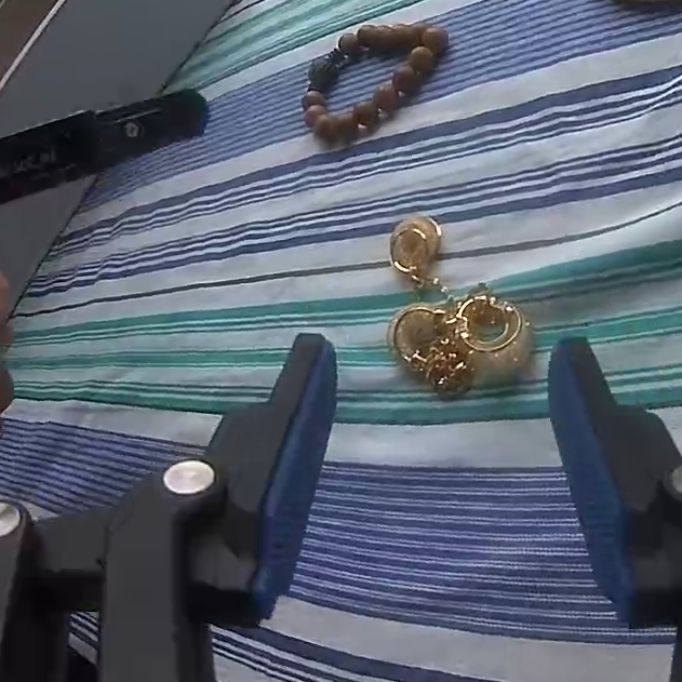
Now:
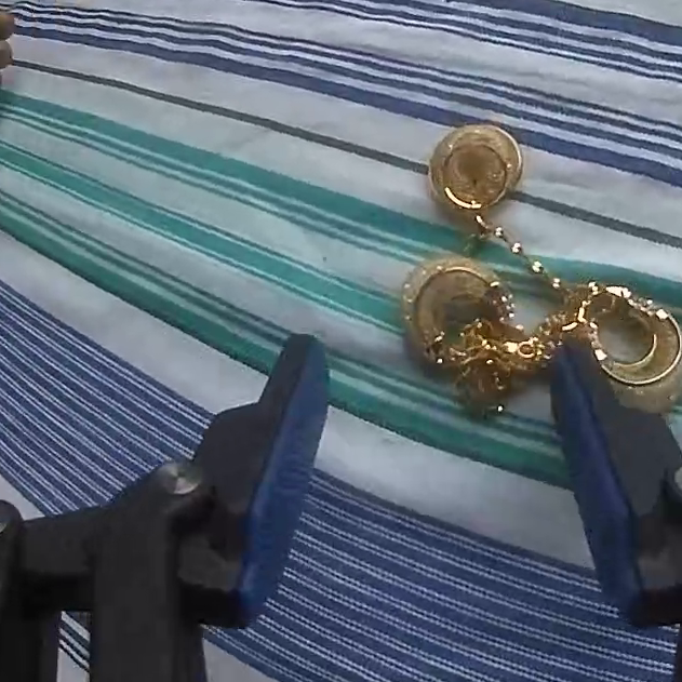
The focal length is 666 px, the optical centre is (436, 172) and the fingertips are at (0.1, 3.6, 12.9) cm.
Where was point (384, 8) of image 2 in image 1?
[342, 173]
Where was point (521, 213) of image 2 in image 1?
[449, 266]
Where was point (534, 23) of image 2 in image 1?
[431, 144]
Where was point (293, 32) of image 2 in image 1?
[293, 211]
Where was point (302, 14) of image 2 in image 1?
[296, 197]
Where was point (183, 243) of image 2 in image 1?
[261, 365]
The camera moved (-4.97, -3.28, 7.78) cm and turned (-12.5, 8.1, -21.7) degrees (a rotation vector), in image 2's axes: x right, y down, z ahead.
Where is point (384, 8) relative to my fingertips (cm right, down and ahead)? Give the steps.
Match in image 1: (342, 173)
Lens distortion: small
Corrected for the turn = (342, 173) rotated by (12.5, -8.1, 21.7) degrees = (276, -29)
Disparity in x = 276 - 384 = -108 px
Pixels from centre = 276 - 436 = -160 px
Depth = (focal length · move right - pixels from centre · move ahead) / disparity = (666 · (-4.97) - (-160) · 7.78) / (-108) = (-3310.02 - (-1244.8)) / (-108) = -2065.22 / (-108) = 19.1 cm
Right of the camera ≈ -1.5 cm
Down from the camera ≈ -4.9 cm
From the fingertips = (right, down, depth) - fingertips = (-1.5, -4.9, 19.1) - (0.1, 3.6, 12.9) = (-1.6, -8.5, 6.2) cm
Between the fingers? no
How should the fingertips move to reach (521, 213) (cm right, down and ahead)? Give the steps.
Match in image 1: (449, 266)
Lens distortion: small
Corrected for the turn = (449, 266) rotated by (12.5, -8.1, 21.7) degrees = (348, 104)
Disparity in x = 348 - 521 = -173 px
Pixels from centre = 348 - 436 = -88 px
Depth = (focal length · move right - pixels from centre · move ahead) / disparity = (666 · (-4.97) - (-88) · 7.78) / (-173) = (-3310.02 - (-684.64)) / (-173) = -2625.38 / (-173) = 15.2 cm
Right of the camera = (x - centre x) · depth / focal length = (521 - 436) · 15.2 / 666 = 1.9 cm
Down from the camera = (y - centre y) · depth / focal length = (213 - 172) · 15.2 / 666 = 0.9 cm
From the fingertips = (right, down, depth) - fingertips = (1.9, 0.9, 15.2) - (0.1, 3.6, 12.9) = (1.8, -2.7, 2.3) cm
Between the fingers? no
